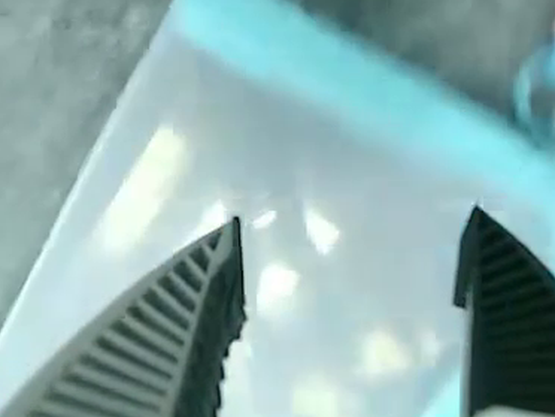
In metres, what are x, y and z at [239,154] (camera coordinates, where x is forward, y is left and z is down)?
(0.173, 0.010, -0.014)

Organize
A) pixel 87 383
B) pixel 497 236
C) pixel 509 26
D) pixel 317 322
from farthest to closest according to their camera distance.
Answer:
pixel 317 322 > pixel 509 26 > pixel 497 236 > pixel 87 383

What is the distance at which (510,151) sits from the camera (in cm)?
16.5

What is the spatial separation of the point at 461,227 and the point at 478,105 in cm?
3.2

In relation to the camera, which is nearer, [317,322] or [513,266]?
[513,266]

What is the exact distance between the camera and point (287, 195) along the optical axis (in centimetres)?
17.5

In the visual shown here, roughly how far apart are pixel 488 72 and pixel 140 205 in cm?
9.5

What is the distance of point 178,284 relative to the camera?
0.112 metres

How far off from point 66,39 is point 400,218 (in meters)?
0.096

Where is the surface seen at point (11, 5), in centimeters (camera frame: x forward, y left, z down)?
(16.9, 6.6, -5.1)

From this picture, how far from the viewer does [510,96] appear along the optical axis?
0.161 m

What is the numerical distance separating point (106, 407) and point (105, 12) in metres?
0.109

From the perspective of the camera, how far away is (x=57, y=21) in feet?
0.555

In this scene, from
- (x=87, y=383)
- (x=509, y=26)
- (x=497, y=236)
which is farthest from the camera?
(x=509, y=26)

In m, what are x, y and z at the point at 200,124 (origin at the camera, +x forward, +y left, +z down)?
(0.172, 0.020, -0.021)

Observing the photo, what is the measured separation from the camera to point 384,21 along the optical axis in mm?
159

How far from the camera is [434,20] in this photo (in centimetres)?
15.8

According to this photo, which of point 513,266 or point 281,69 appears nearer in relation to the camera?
point 513,266

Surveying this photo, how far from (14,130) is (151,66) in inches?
1.60

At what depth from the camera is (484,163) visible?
166 millimetres

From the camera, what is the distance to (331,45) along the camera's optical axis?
0.533 ft

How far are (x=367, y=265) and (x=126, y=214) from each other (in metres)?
0.065

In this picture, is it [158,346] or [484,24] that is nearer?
[158,346]
